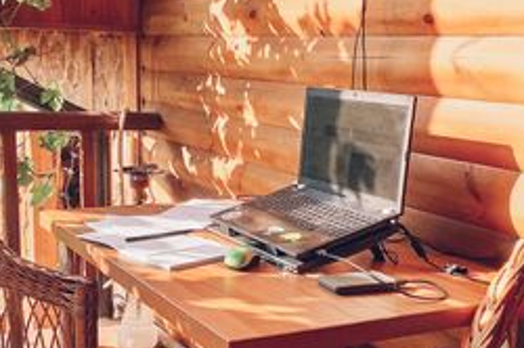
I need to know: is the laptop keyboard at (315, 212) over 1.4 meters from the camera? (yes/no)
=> Yes
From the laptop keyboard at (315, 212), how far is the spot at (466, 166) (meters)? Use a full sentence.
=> The distance separating the laptop keyboard at (315, 212) and the spot at (466, 166) is roughly 0.314 meters.
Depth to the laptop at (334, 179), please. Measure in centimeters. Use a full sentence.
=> From where the picture was taken, the laptop at (334, 179) is about 235.8 centimeters away.
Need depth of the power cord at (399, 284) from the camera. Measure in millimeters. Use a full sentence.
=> Along the camera's viewing axis, the power cord at (399, 284) is 2060 millimeters out.
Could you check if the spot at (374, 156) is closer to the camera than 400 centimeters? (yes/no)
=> Yes
